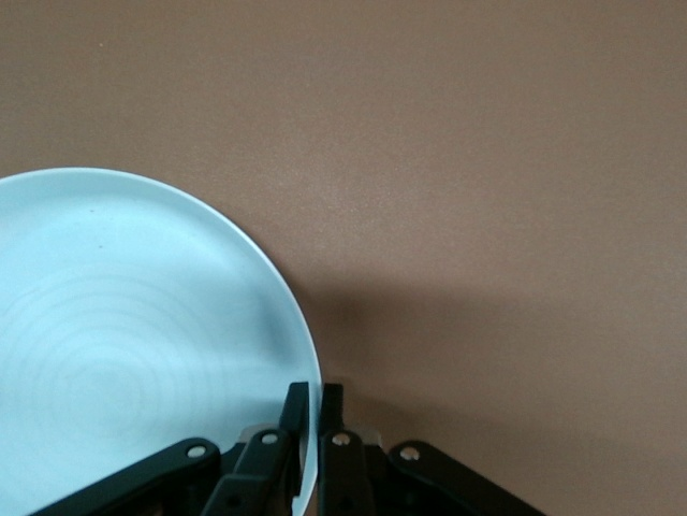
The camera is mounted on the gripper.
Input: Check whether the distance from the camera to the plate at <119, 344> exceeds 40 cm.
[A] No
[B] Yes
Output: [A]
